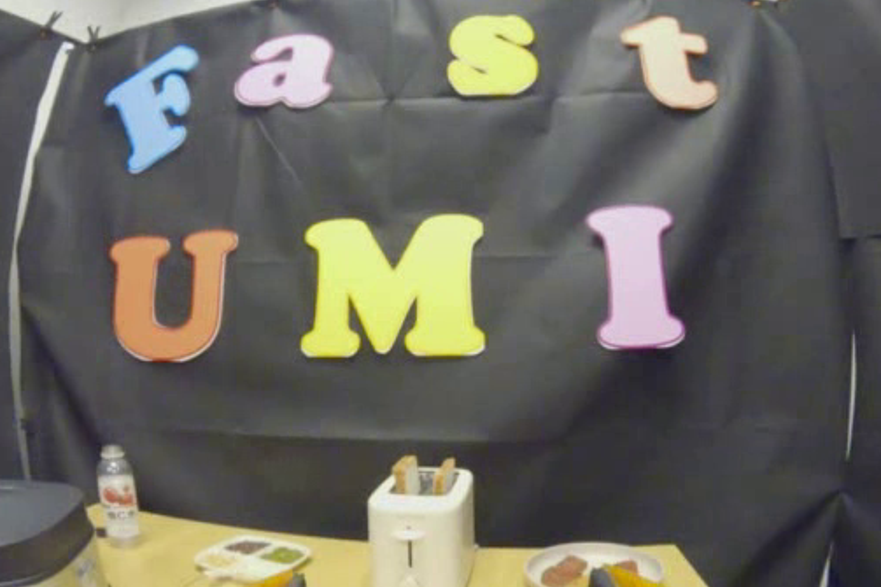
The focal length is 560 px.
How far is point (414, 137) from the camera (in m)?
1.082
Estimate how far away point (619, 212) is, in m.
1.004
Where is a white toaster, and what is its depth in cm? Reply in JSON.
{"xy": [421, 521], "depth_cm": 69.7}
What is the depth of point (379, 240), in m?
1.076
